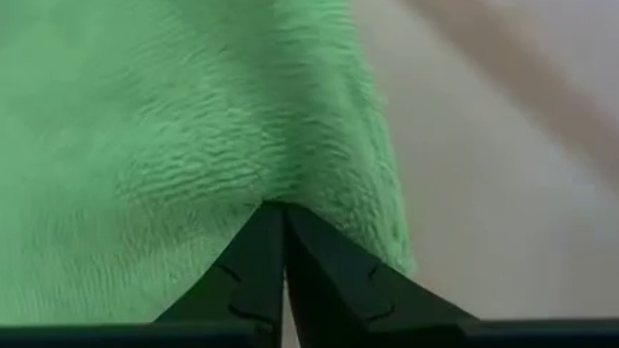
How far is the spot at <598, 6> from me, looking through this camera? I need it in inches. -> 4.1in
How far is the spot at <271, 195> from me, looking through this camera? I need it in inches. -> 4.2in
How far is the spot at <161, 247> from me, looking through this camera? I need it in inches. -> 4.3in
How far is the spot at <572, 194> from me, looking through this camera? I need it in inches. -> 4.2in
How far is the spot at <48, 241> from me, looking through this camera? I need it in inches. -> 4.5in
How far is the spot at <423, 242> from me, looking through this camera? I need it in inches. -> 4.3in
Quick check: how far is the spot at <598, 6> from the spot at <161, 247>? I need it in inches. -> 4.4in
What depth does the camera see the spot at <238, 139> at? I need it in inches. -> 4.2in
